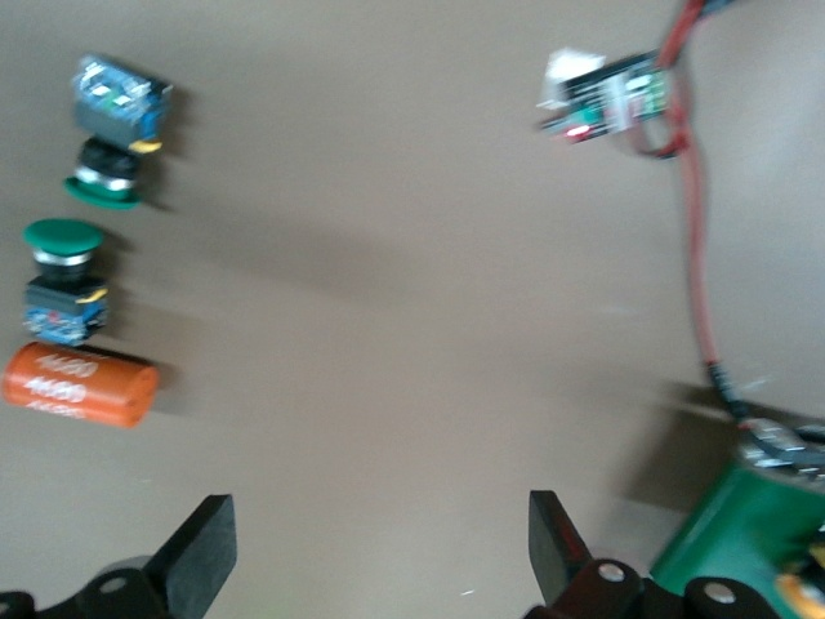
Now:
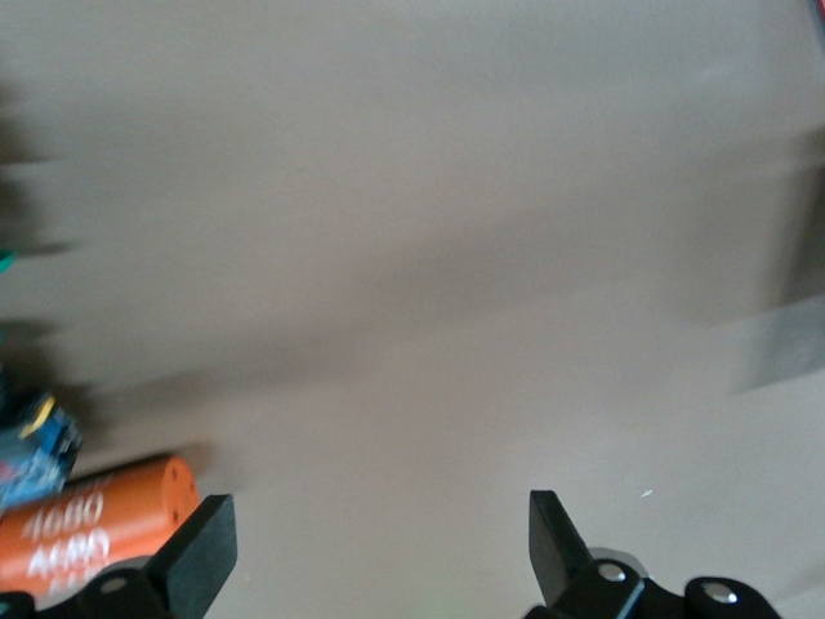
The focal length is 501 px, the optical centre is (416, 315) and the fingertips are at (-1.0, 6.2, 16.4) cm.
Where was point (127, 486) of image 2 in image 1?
[113, 368]
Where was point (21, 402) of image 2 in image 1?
[87, 282]
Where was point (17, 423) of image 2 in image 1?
[78, 293]
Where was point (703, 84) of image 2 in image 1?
[605, 315]
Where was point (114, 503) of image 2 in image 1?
[99, 373]
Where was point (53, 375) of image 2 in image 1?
[115, 277]
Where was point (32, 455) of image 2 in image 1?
[74, 317]
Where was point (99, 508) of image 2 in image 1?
[90, 372]
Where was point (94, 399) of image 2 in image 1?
[128, 303]
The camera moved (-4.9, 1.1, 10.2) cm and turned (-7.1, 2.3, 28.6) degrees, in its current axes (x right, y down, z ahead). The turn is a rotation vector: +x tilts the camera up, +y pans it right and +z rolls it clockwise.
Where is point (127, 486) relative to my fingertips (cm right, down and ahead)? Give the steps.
Same point in image 1: (113, 368)
Lens distortion: small
Corrected for the turn = (113, 368) rotated by (7.1, -2.3, -28.6) degrees = (141, 452)
Shift in y = 452 - 486 = -34 px
Pixels from centre = 452 - 315 = 137 px
Depth = (focal length * move down - pixels from centre * move ahead) / shift = (501 * 1.1 - 137 * 10.2) / (-34) = (551.1 - 1397.4) / (-34) = -846.3 / (-34) = 24.9 cm
Right of the camera: about -14.5 cm
Down from the camera: about 8.7 cm
Offset = (right, down, depth) - fingertips = (-14.5, 8.7, 24.9) - (-1.0, 6.2, 16.4) = (-13.5, 2.5, 8.5) cm
If I closed now, would that point be between the fingertips? no
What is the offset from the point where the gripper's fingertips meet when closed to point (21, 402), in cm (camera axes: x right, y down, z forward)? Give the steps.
Same point in image 1: (87, 282)
Lens distortion: small
Corrected for the turn = (87, 282) rotated by (7.1, -2.3, -28.6) degrees = (70, 391)
Shift in x = 70 - 21 = 49 px
Pixels from centre = 70 - 416 = -346 px
Depth = (focal length * move right - pixels from centre * move ahead) / shift = (501 * (-4.9) - (-346) * 10.2) / 49 = (-2454.9 - (-3529.2)) / 49 = 1074.3 / 49 = 21.9 cm
Right of the camera: about -17.5 cm
Down from the camera: about 3.9 cm
Offset = (right, down, depth) - fingertips = (-17.5, 3.9, 21.9) - (-1.0, 6.2, 16.4) = (-16.5, -2.3, 5.5) cm
If I closed now, would that point be between the fingertips? no
